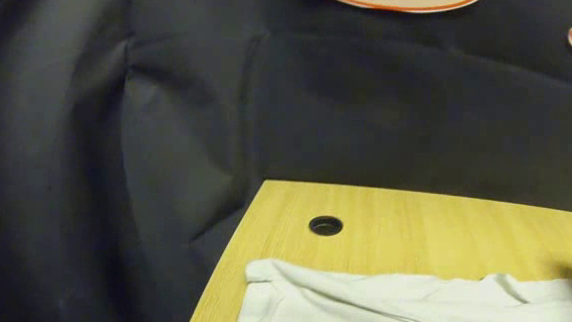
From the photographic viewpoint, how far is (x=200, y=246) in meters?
0.622

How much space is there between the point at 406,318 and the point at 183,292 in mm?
515

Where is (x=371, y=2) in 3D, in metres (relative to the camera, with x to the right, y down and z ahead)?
(0.111, -0.302, 0.456)

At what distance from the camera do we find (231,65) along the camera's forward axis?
558 millimetres

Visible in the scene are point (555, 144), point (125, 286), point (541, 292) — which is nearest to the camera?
point (541, 292)

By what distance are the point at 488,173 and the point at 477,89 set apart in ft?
0.673

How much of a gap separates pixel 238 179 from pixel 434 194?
1.356ft

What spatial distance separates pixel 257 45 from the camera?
56.4 centimetres

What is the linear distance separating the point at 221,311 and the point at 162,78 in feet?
1.418

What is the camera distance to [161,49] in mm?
499

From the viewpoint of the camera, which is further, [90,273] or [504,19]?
[90,273]

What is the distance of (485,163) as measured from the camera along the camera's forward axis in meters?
0.538

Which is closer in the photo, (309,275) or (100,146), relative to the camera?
(309,275)

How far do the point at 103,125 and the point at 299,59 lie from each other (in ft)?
1.175

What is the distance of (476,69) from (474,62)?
15mm

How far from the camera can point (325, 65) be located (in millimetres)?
549

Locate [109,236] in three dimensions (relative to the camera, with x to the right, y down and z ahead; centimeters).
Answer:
(-36.7, 13.9, 57.4)

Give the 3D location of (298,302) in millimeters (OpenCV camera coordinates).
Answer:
(10, 205, 381)

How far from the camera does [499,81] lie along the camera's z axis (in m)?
0.444

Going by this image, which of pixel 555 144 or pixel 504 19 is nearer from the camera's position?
pixel 504 19

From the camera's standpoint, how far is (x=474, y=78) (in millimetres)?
459

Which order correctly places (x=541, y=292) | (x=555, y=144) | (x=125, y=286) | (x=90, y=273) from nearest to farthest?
(x=541, y=292), (x=555, y=144), (x=90, y=273), (x=125, y=286)

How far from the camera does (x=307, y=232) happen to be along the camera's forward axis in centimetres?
54.2
